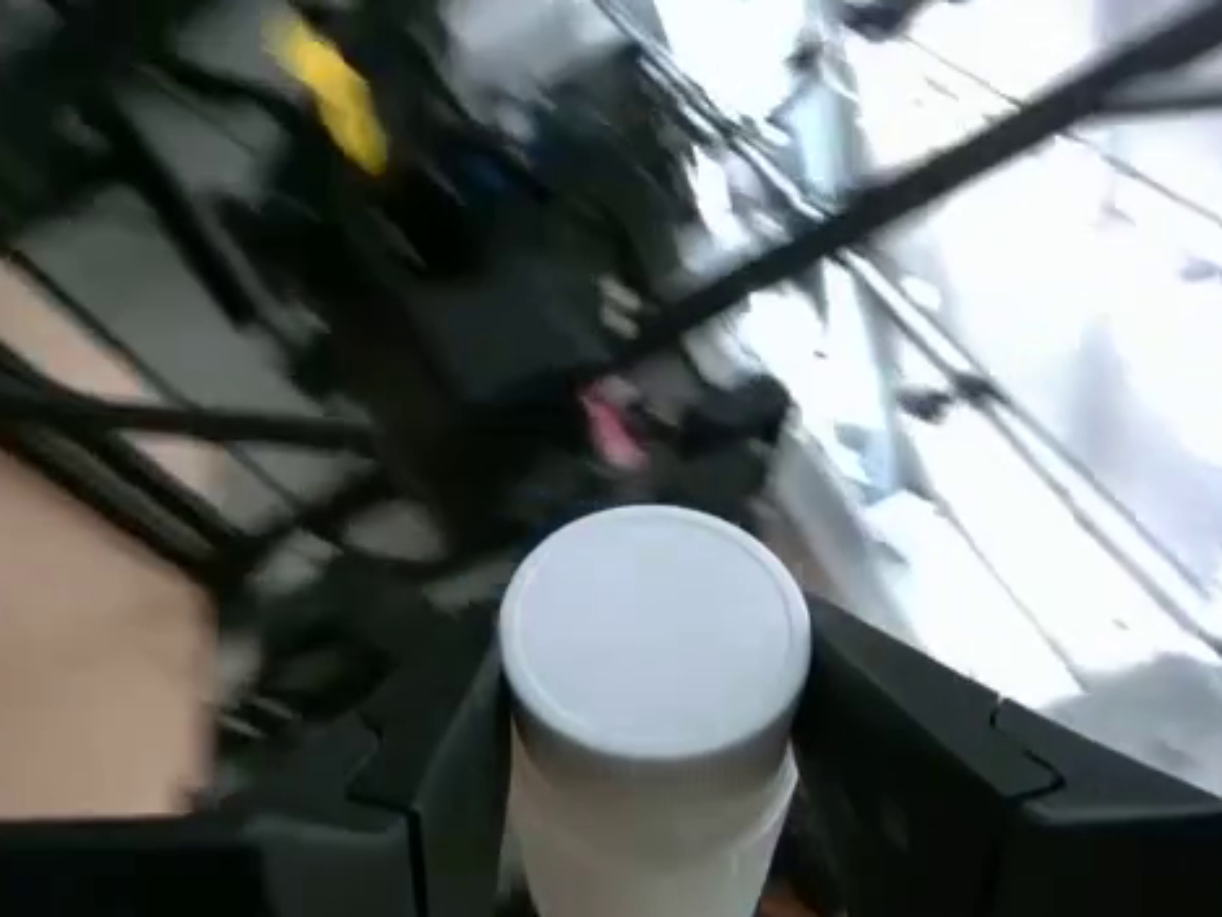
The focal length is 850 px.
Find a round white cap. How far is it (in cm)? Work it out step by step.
Pixel: (652, 610)
Edges: (501, 632), (808, 638)
Size in the image = √((808 - 501)² + (638 - 632)²) = 307 px
Real size ≈ 3.4 cm
Distance from the camera = focal length · real size / size in the image = 850 · 3.4 / 307 = 9.4 cm
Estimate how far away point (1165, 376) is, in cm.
278.7
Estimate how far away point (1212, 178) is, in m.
2.446
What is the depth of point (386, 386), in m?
0.270
